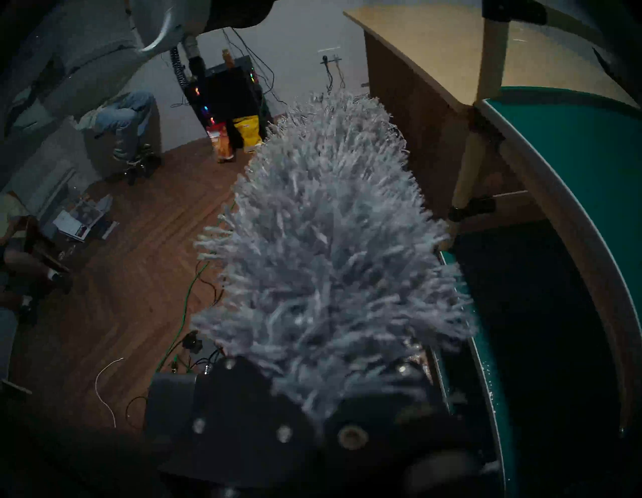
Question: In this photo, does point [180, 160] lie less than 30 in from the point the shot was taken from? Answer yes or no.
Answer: no

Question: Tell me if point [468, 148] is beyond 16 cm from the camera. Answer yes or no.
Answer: yes

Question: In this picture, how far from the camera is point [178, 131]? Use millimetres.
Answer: 2197

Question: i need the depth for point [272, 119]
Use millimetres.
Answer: 2024

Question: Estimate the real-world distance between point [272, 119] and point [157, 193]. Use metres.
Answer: 1.136

